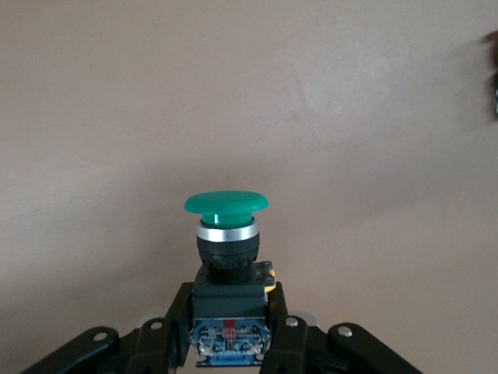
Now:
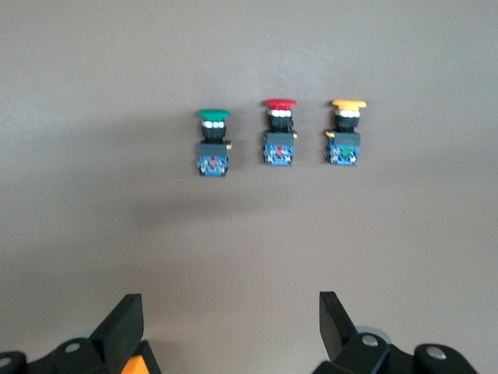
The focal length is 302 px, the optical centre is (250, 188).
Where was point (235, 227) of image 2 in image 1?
[467, 215]
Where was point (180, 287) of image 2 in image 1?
[402, 317]
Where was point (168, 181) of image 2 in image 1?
[373, 171]
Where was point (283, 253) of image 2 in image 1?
out of view
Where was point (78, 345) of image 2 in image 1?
on the gripper
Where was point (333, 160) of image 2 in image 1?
out of view
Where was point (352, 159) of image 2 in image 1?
out of view
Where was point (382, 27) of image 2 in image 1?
out of view
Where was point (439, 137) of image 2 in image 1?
out of view
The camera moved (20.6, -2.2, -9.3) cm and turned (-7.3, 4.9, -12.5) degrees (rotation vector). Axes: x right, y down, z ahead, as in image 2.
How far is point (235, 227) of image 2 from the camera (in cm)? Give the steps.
In image 1: (467, 215)
Lens distortion: small
With the camera's turn undone = (467, 215) rotated by (7.3, -4.9, 12.5) degrees = (422, 217)
Shift in x = 422 − 235 = 187 px
Pixels from centre = 422 − 250 = 172 px
Depth = (focal length × move right − pixels from centre × move ahead) / shift = (302 × 20.6 − 172 × (-9.3)) / 187 = (6221.2 − (-1599.6)) / 187 = 7820.8 / 187 = 41.8 cm
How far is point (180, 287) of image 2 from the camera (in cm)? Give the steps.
In image 1: (402, 317)
Lens distortion: small
With the camera's turn undone = (402, 317) rotated by (7.3, -4.9, 12.5) degrees = (340, 295)
Shift in x = 340 − 180 = 160 px
Pixels from centre = 340 − 250 = 90 px
Depth = (focal length × move right − pixels from centre × move ahead) / shift = (302 × 20.6 − 90 × (-9.3)) / 160 = (6221.2 − (-837)) / 160 = 7058.2 / 160 = 44.1 cm
